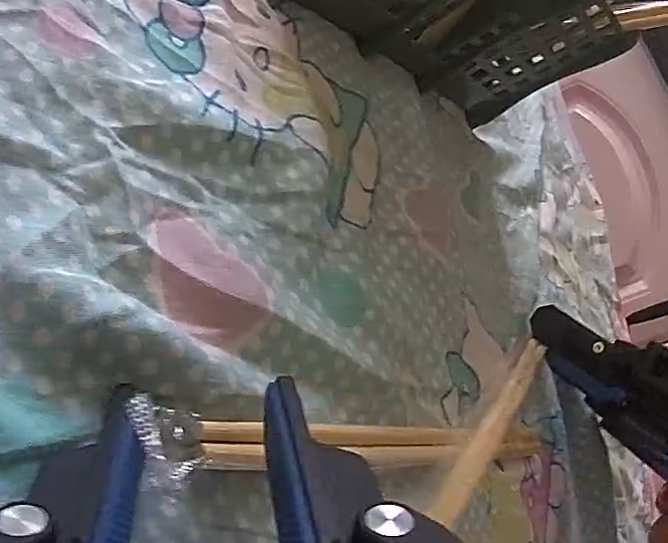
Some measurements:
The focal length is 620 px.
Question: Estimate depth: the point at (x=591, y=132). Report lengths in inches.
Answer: Roughly 27.4 in from the viewpoint.

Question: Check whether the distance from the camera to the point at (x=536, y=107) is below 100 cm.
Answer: yes

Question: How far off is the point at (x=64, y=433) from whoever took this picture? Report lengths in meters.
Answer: Looks like 0.102 m.

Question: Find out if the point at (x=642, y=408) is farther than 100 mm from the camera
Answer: yes

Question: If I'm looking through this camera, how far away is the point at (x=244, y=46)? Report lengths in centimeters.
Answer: The camera is 19.1 cm from the point at (x=244, y=46).

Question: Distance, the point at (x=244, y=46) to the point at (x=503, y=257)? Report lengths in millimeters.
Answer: Just about 179 mm.

